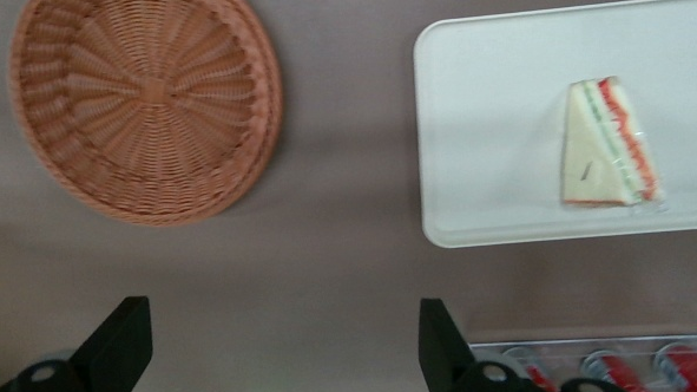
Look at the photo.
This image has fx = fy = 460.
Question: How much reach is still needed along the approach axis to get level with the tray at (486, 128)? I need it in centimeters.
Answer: 36.6 cm.

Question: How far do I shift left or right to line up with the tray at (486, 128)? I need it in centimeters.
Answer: 20.1 cm right.

